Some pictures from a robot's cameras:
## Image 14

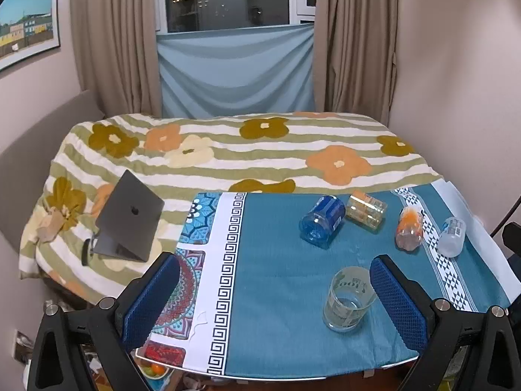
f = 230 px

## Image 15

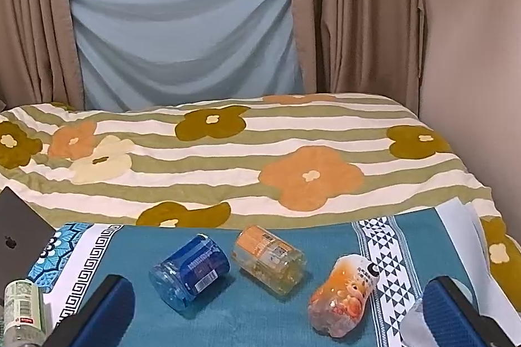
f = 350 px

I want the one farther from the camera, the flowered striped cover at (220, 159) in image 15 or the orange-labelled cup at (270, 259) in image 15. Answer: The flowered striped cover is farther.
